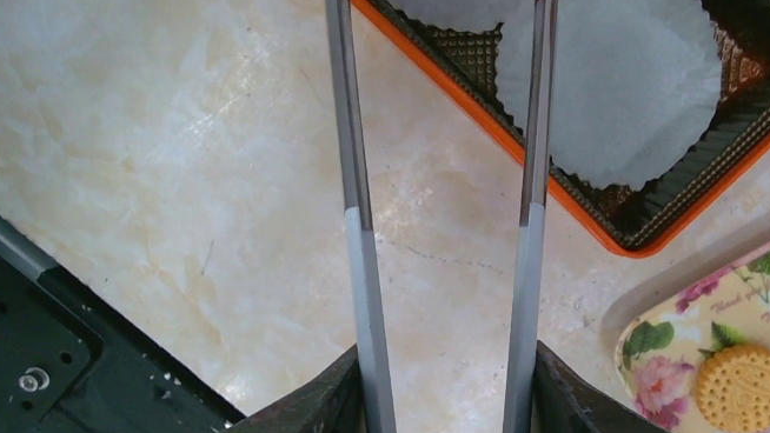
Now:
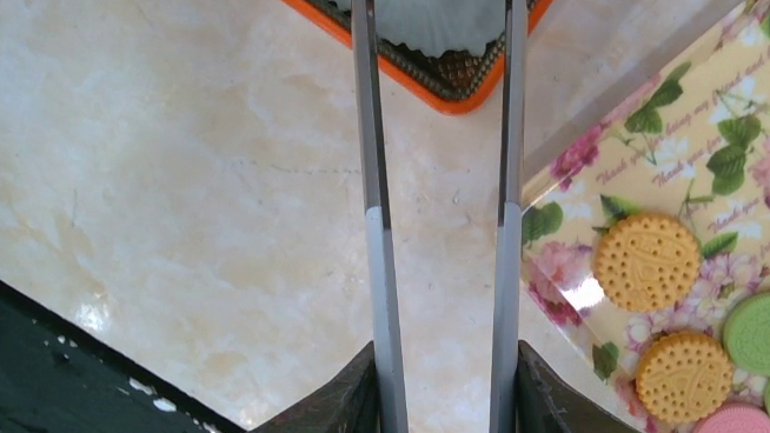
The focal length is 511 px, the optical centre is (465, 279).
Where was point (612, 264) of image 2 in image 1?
[714, 387]
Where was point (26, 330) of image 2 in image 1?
[134, 362]
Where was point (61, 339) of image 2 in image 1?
[167, 376]
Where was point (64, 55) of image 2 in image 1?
[231, 119]
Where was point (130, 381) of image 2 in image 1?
[225, 423]
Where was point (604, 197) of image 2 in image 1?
[715, 324]
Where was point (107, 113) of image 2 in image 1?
[260, 177]
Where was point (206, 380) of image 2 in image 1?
out of view
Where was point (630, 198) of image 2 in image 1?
[738, 328]
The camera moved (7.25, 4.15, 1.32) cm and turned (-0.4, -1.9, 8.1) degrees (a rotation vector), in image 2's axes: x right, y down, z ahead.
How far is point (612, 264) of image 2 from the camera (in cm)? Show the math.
Match in image 1: (714, 387)
Lens distortion: small
With the camera's turn undone = (714, 387) rotated by (0.4, 1.9, -8.1) degrees = (748, 347)
Shift in x = 748 − 612 = 136 px
Pixels from centre = 748 − 465 = 283 px
Depth = (focal length × move right − pixels from centre × move ahead) / shift = (511 × 7.25 − 283 × 1.32) / 136 = (3704.75 − 373.56) / 136 = 3331.19 / 136 = 24.5 cm
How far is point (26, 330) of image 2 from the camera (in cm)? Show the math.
Match in image 1: (134, 362)
Lens distortion: small
With the camera's turn undone = (134, 362) rotated by (0.4, 1.9, -8.1) degrees = (172, 400)
Shift in x = 172 − 26 = 146 px
Pixels from centre = 172 − 465 = -293 px
Depth = (focal length × move right − pixels from centre × move ahead) / shift = (511 × 7.25 − (-293) × 1.32) / 146 = (3704.75 − (-386.76)) / 146 = 4091.51 / 146 = 28.0 cm
